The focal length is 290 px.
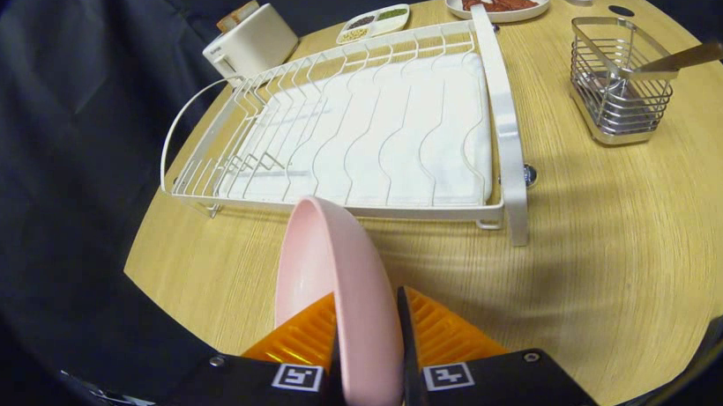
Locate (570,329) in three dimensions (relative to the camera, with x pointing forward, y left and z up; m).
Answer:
(0.142, -0.141, -0.107)

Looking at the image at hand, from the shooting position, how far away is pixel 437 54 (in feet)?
1.10

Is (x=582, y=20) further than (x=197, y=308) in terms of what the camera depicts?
No

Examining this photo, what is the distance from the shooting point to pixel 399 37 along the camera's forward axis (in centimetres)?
27.9

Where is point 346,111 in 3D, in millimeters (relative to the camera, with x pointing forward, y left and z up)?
(347, 19, 132)

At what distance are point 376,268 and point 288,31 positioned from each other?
68.2cm

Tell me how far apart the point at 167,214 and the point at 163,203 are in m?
0.05

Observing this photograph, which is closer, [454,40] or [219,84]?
[454,40]

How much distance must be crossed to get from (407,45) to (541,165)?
1.022 ft

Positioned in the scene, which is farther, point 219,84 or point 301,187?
point 219,84

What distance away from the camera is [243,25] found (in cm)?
42.6

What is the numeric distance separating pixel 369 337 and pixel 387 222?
0.550 feet

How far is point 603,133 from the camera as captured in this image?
0.17m

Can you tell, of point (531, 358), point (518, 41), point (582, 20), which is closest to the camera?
point (531, 358)

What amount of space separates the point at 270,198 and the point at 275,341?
0.850ft

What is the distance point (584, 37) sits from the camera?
0.14 m

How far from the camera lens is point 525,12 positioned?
11.08 inches

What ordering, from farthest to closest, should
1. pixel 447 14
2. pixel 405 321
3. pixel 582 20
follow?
pixel 447 14, pixel 582 20, pixel 405 321

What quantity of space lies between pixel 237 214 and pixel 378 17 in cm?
50.7

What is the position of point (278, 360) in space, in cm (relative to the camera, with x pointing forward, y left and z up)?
(8.2, 2.9, -6.3)

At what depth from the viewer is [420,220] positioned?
24.0cm

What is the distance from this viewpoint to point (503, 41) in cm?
30.5

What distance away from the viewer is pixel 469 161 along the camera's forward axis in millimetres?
237
